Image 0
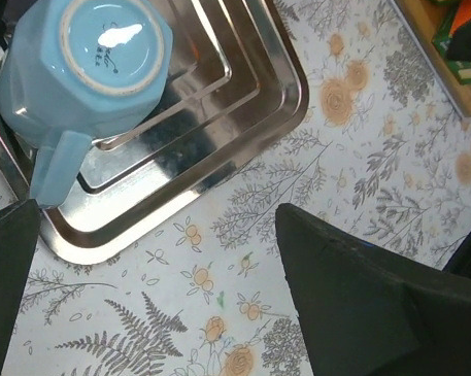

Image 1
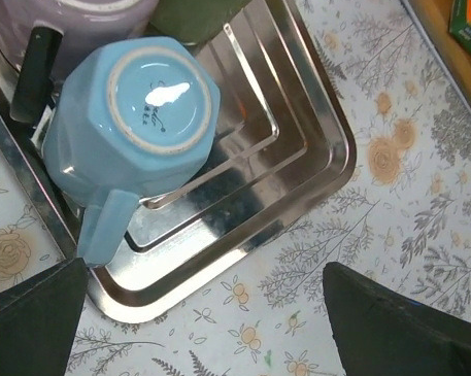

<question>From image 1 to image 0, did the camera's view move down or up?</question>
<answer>down</answer>
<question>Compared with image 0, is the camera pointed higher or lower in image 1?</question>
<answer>higher</answer>
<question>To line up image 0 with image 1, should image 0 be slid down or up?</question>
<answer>down</answer>
